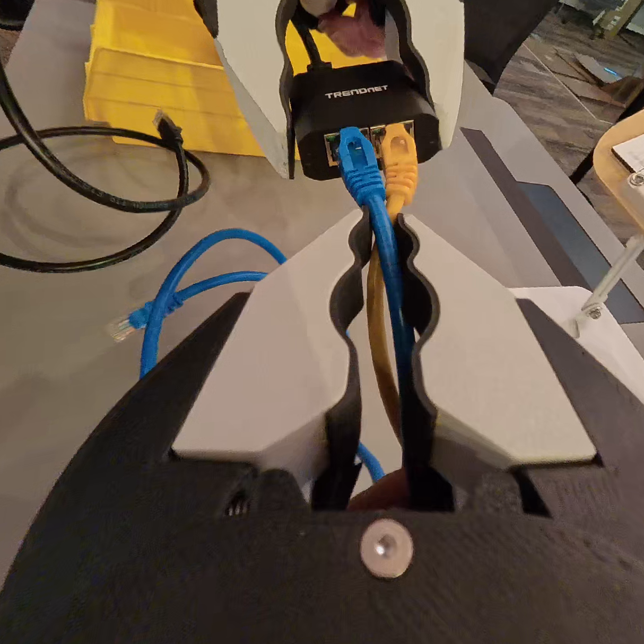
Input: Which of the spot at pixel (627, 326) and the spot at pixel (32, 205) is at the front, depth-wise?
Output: The spot at pixel (32, 205)
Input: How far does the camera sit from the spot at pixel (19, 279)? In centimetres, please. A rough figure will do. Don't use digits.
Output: Thirty-three centimetres
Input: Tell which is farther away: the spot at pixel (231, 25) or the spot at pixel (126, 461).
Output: The spot at pixel (231, 25)
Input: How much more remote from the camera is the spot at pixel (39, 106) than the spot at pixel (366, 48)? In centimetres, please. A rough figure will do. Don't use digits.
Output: Twenty-three centimetres
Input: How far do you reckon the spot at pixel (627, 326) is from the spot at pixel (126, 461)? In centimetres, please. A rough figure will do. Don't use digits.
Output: Fifty-six centimetres
